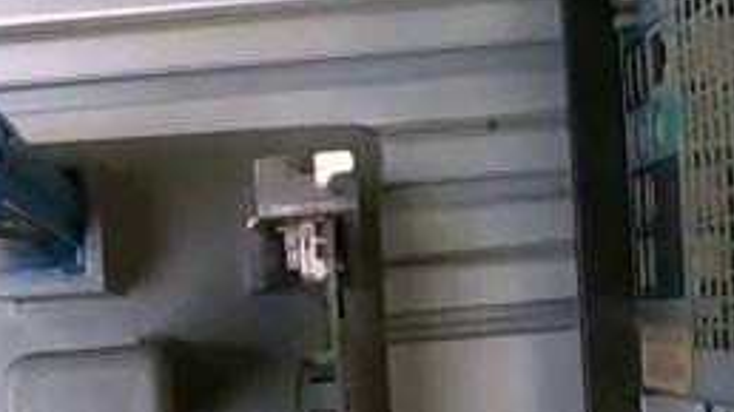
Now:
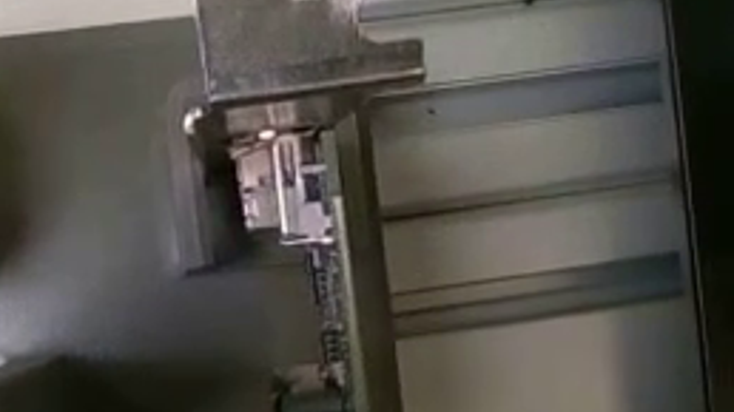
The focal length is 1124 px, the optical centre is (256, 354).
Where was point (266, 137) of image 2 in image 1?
[295, 223]
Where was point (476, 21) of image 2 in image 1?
[458, 137]
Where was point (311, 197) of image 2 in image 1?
[318, 256]
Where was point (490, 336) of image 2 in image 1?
[452, 345]
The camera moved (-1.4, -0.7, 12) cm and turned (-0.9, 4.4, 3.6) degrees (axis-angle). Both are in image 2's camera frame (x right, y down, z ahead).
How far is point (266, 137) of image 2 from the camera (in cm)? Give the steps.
In image 1: (295, 223)
Lens distortion: small
With the camera's turn undone = (295, 223) rotated by (0.9, -4.4, -3.6) degrees = (200, 206)
Shift in y = 206 - 137 = 69 px
Pixels from centre = 206 - 354 = -148 px
Depth = (focal length · move down - pixels from centre · move ahead) / shift = (1124 · (-0.7) - (-148) · 12) / 69 = (-786.8 - (-1776)) / 69 = 989.2 / 69 = 14.3 cm
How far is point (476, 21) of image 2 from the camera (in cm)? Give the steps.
In image 1: (458, 137)
Lens distortion: small
With the camera's turn undone = (458, 137) rotated by (0.9, -4.4, -3.6) degrees = (356, 111)
Shift in x = 356 - 476 = -120 px
Pixels from centre = 356 - 256 = 100 px
Depth = (focal length · move right - pixels from centre · move ahead) / shift = (1124 · (-1.4) - 100 · 12) / (-120) = (-1573.6 - 1200) / (-120) = -2773.6 / (-120) = 23.1 cm
